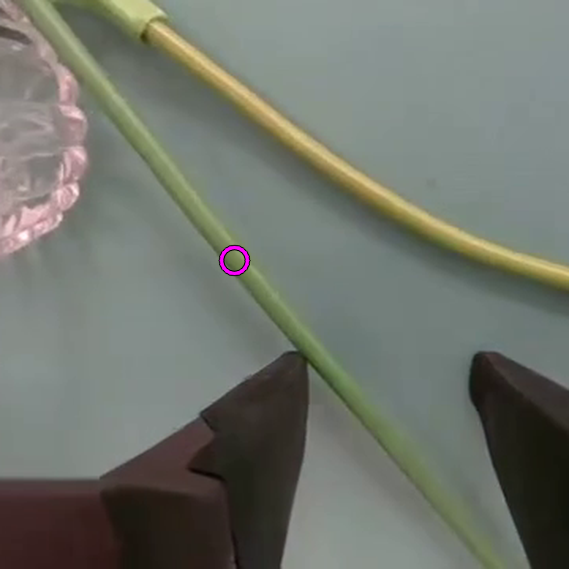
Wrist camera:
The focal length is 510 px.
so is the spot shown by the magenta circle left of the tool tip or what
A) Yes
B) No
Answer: A
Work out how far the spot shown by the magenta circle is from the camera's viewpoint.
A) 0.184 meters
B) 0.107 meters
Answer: B
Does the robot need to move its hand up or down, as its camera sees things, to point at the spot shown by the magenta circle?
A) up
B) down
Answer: A
